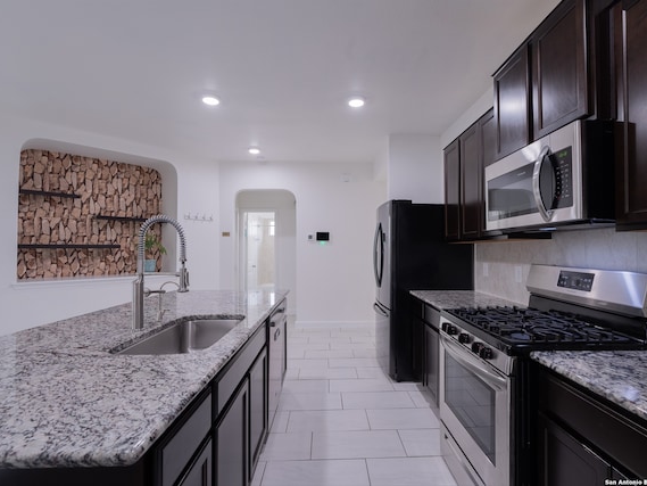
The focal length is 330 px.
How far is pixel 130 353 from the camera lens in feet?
4.68

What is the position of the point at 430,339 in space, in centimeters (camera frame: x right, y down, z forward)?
(84, 76, 255)

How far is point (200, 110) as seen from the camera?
3.26 meters

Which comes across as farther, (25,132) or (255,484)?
(25,132)

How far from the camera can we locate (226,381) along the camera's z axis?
1254mm

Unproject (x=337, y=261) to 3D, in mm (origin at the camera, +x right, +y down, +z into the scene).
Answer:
(228, 286, 5202)

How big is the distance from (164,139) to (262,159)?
1.36m

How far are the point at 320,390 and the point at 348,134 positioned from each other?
2.76 meters

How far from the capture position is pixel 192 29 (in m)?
2.05

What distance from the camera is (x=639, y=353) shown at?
1.16 m

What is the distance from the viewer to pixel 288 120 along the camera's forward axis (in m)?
3.45

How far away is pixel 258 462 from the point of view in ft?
6.50

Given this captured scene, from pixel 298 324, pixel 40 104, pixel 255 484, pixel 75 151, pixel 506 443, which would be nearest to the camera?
pixel 506 443

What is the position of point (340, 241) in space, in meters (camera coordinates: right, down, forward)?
(0.28, -0.02, 5.20)

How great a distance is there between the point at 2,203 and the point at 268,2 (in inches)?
136

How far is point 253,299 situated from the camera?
2434 millimetres

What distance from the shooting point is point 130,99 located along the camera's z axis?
3.06 meters

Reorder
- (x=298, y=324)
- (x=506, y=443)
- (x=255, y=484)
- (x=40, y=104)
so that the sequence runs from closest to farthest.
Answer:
(x=506, y=443) → (x=255, y=484) → (x=40, y=104) → (x=298, y=324)

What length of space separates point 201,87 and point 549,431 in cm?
312

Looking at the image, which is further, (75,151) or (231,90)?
(75,151)

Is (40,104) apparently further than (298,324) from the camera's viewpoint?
No

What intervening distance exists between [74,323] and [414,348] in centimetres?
245

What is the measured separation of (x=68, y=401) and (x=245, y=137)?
361 cm
